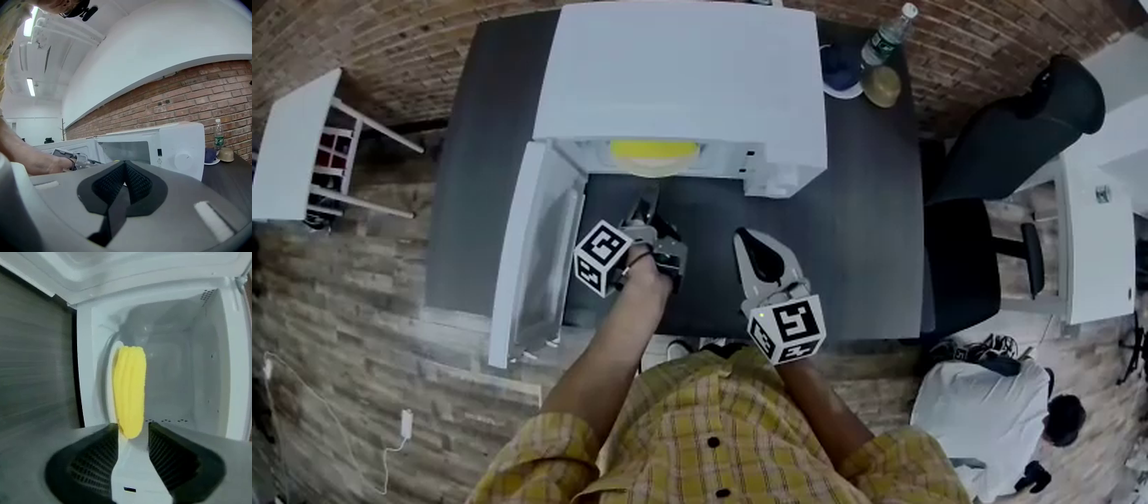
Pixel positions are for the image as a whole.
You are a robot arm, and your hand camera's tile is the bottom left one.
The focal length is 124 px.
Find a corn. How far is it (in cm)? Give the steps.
Pixel: (128, 390)
Edge pixels: (113, 392), (144, 392)
Size in the image = 144 - 113 = 31 px
Actual size ≈ 5.0 cm
Depth = focal length * actual size / size in the image = 124 * 5.0 / 31 = 20.0 cm
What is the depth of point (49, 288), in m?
0.119
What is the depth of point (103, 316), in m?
0.180
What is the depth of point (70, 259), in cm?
9.2
